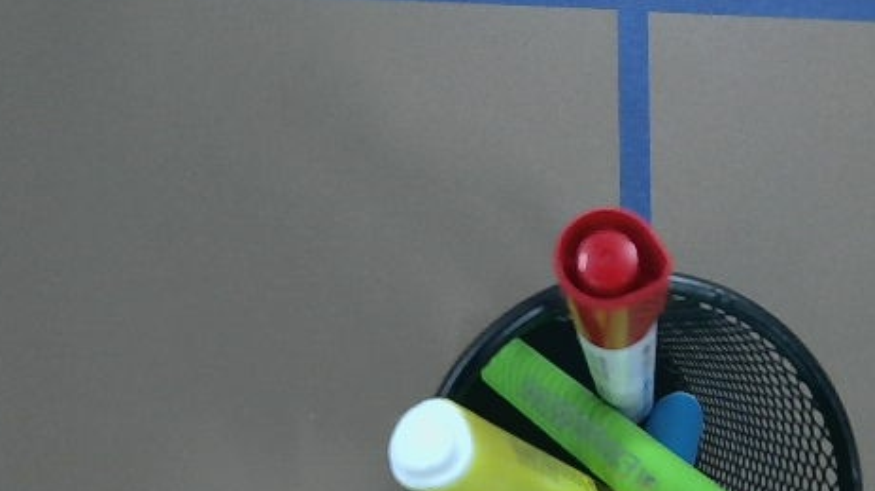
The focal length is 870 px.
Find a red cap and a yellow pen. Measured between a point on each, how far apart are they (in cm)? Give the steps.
Red cap: at (611, 257), depth ~ 12.6 cm
Yellow pen: at (446, 456), depth ~ 14.4 cm
Gap across the image ~ 4.2 cm
Depth gap = 14.4 - 12.6 = 1.8 cm
Distance = sqrt(gap across the image**2 + depth gap**2) = sqrt(4.2**2 + 1.8**2) = 4.6 cm
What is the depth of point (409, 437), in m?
0.146
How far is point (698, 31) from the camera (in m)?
0.279
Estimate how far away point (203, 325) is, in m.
0.252
